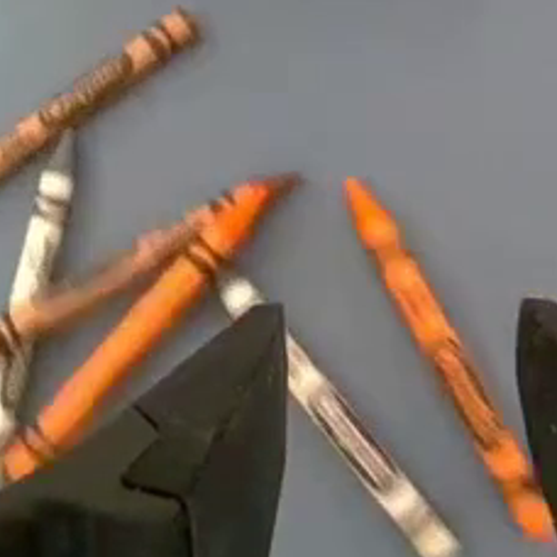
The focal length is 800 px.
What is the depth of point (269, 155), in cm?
20.6
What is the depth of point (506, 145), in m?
0.198
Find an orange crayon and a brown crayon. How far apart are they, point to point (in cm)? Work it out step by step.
Orange crayon: at (499, 448), depth: about 17.9 cm
Brown crayon: at (172, 35), depth: about 21.1 cm
Offset in the image plane: about 12.7 cm
Depth offset = 21.1 - 17.9 = 3.2 cm
Total distance = sqrt(offset in the image plane^2 + depth offset^2) = sqrt(12.7^2 + 3.2^2) = 13.1 cm
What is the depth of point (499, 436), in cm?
17.9
